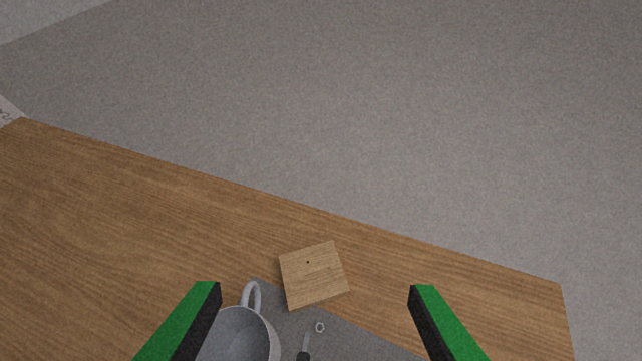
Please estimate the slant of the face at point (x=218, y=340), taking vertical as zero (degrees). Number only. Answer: 5
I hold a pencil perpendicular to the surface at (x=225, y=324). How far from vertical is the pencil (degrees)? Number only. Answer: 86
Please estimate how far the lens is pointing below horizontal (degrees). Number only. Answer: 53
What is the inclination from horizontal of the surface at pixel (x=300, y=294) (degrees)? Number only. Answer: 0
